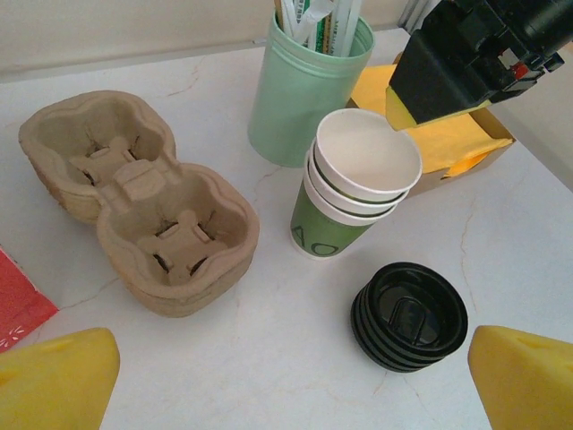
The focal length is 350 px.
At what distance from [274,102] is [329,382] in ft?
0.918

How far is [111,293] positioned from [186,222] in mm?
93

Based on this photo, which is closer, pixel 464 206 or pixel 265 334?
pixel 265 334

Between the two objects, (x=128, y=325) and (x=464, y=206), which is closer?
(x=128, y=325)

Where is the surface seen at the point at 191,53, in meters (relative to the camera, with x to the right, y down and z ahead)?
(-0.145, -0.243, 0.528)

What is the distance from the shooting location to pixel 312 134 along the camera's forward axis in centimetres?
39.8

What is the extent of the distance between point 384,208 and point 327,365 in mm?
155

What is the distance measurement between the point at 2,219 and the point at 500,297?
530 millimetres

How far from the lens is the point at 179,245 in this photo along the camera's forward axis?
298 mm

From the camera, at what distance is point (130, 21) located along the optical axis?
18.25 inches

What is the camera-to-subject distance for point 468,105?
210 mm

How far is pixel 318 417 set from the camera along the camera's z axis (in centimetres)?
29.8

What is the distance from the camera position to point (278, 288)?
35.1 cm

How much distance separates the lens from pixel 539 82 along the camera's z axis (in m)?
0.600

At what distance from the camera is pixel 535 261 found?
454 millimetres

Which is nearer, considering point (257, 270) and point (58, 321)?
point (58, 321)

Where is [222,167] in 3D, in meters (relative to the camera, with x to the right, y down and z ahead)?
(-0.076, -0.054, 0.413)
